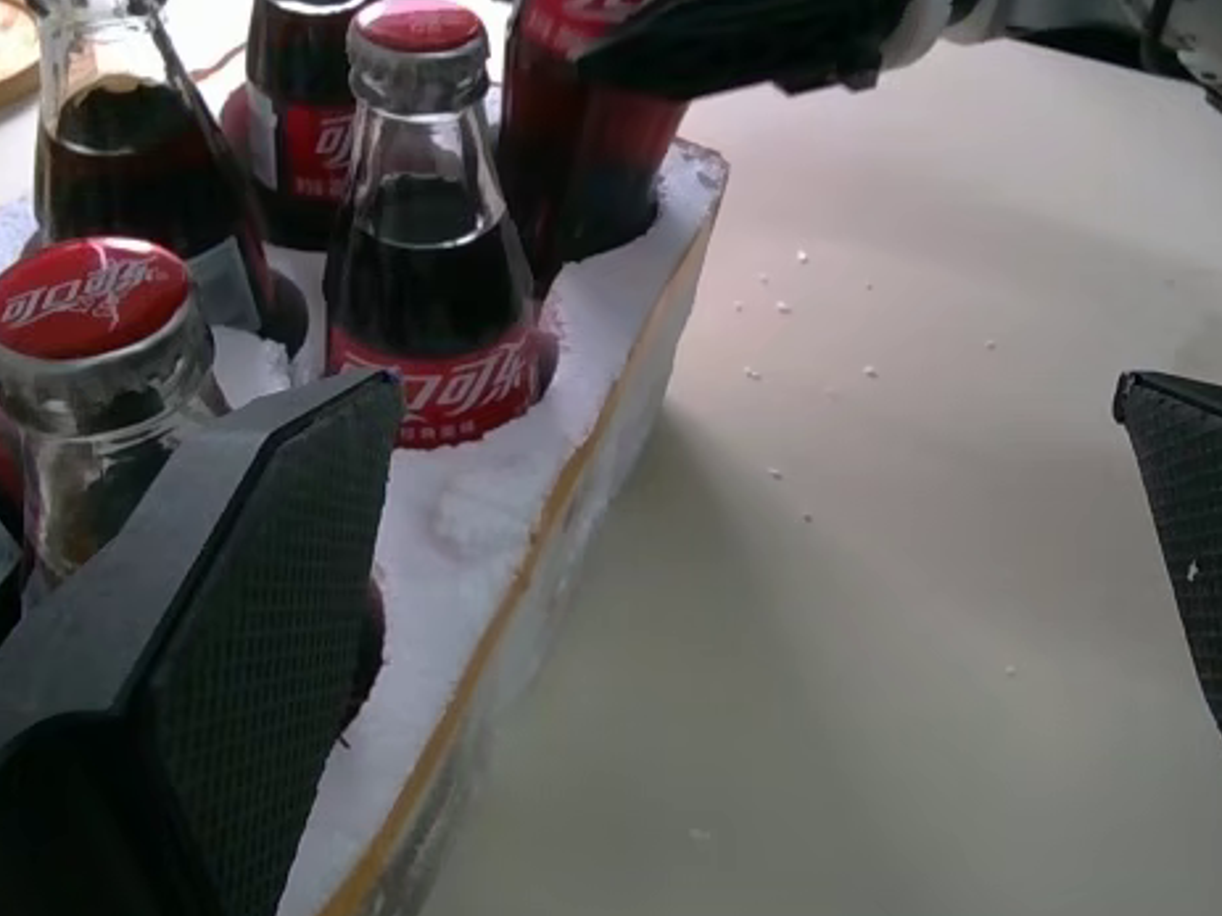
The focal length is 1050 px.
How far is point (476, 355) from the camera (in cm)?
23.2
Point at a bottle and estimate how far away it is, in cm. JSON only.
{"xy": [130, 162], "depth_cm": 23.0}
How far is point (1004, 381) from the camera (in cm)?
40.8
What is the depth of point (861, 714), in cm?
29.8
